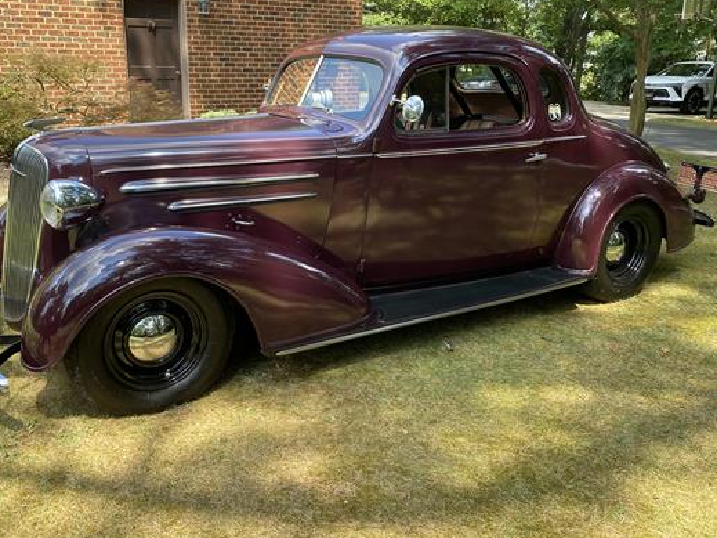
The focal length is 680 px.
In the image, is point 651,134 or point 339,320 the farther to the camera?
point 651,134

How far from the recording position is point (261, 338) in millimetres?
3391

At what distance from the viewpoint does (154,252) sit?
3.04 metres

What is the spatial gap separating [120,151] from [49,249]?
1.87ft

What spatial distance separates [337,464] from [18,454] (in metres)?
1.38

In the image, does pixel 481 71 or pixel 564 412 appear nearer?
pixel 564 412

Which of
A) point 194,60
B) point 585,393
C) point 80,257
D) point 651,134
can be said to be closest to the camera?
point 80,257

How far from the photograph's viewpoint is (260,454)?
3.01 meters

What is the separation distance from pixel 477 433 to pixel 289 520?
1.02m

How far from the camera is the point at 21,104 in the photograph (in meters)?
8.63

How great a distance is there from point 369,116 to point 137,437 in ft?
6.70

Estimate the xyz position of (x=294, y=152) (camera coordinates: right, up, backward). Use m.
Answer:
(-0.33, 0.61, -3.54)

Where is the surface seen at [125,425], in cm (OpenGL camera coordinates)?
(-109, -73, -320)

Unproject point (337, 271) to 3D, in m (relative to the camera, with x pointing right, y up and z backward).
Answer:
(-0.11, -0.01, -3.70)

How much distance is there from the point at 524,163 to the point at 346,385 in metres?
1.85

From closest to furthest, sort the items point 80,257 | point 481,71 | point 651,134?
point 80,257 < point 481,71 < point 651,134

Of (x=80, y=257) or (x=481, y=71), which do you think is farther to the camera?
(x=481, y=71)

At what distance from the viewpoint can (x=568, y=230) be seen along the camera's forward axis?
4.65 m

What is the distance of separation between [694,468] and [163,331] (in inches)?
96.2

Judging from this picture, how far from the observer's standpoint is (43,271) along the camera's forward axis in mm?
3206

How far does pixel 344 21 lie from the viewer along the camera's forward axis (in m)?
11.8

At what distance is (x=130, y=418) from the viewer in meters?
3.26

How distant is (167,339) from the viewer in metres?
3.28
